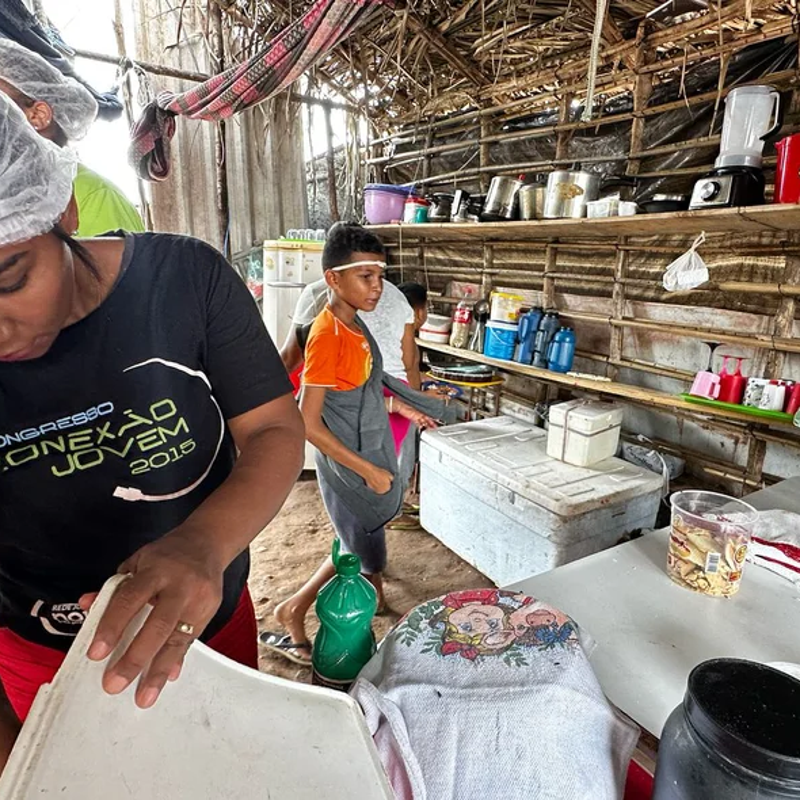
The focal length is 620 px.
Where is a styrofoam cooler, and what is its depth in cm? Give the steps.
Position in the image: (524, 499)
Endpoints: (423, 482), (654, 518)
Size in the image = sqrt((654 - 423)**2 + (518 - 482)**2) = 234 px
Actual size ~ 70.9 cm
Depth = focal length * actual size / size in the image = 620 * 70.9 / 234 = 187.9 cm
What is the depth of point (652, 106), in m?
1.90
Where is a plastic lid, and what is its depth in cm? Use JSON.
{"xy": [766, 723], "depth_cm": 57.9}
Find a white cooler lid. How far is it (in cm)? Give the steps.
Position in the image: (536, 468)
Endpoints: (423, 434), (656, 494)
Size in the image = sqrt((656 - 423)**2 + (494 - 434)**2) = 241 px
Actual size ~ 72.8 cm
Depth = focal length * actual size / size in the image = 620 * 72.8 / 241 = 187.3 cm
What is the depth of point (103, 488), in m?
0.75
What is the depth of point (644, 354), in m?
2.10
